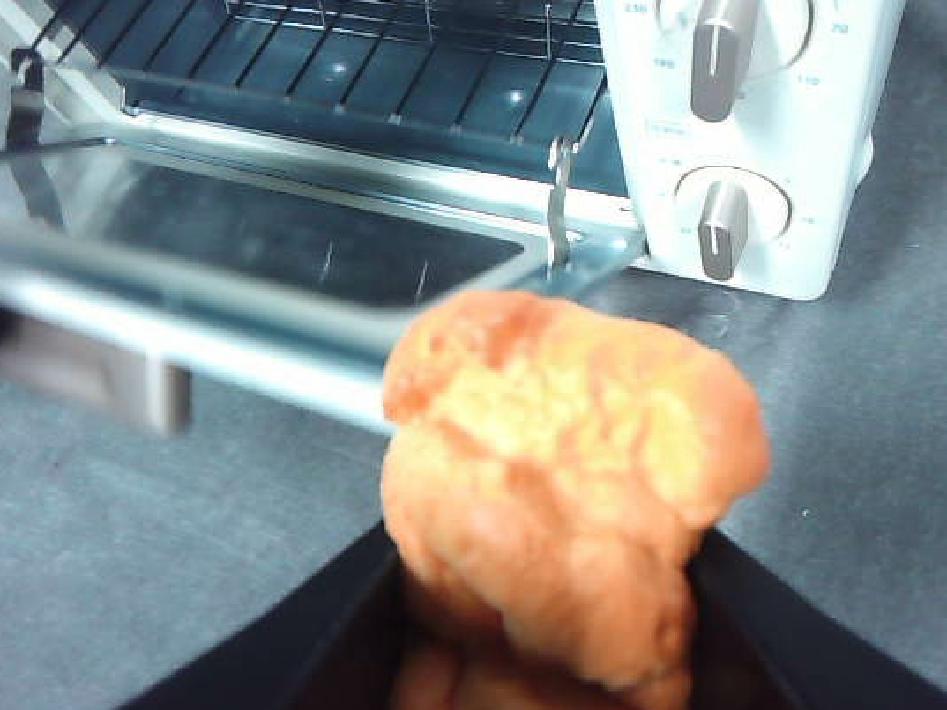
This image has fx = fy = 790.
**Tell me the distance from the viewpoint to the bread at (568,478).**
~87 millimeters

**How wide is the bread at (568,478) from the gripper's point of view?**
~37 millimeters

